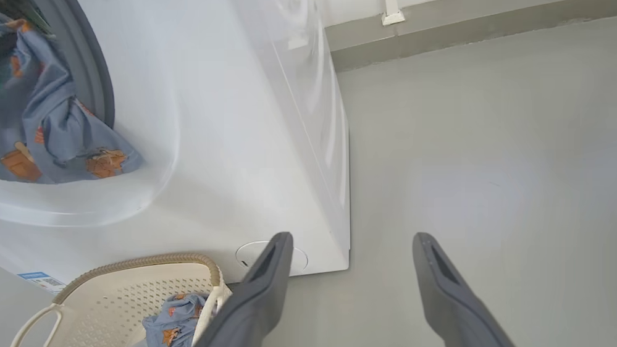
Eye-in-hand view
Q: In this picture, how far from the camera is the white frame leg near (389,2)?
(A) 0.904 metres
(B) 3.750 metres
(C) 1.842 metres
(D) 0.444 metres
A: A
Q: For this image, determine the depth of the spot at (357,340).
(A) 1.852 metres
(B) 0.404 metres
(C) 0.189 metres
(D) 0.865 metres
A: B
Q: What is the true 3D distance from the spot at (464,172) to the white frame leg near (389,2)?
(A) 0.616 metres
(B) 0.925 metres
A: A
